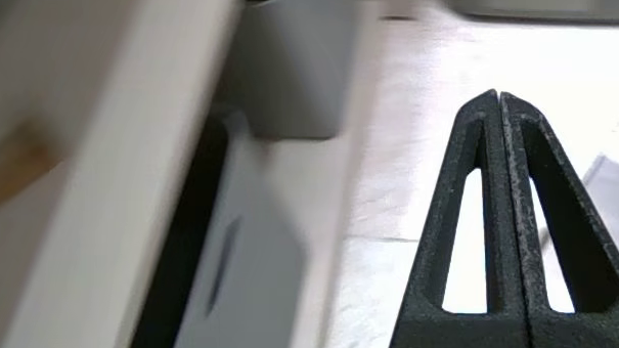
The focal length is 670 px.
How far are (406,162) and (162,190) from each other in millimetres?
519

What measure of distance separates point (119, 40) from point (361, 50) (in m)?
0.506

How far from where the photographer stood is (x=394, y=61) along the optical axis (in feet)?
3.339

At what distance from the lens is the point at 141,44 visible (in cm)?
53.5

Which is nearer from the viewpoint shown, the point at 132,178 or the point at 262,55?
the point at 132,178

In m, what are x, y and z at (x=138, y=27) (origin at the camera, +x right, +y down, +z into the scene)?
(-0.128, -0.114, 0.544)

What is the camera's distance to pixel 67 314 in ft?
1.460

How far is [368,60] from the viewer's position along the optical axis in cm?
98.6

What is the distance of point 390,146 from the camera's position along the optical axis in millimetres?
950

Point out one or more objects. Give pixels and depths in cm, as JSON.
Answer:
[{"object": "pale floor", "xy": [422, 70], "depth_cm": 99.6}]

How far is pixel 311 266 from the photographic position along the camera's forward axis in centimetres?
85.4

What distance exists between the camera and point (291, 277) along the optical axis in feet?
2.555

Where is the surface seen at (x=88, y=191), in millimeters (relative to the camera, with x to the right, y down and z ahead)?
(-143, 10, 484)

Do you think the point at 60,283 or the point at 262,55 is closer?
the point at 60,283

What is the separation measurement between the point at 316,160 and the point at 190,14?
16.23 inches

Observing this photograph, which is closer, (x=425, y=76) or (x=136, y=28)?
(x=136, y=28)

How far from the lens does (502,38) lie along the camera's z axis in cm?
98.3

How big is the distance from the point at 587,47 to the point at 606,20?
1.86 inches
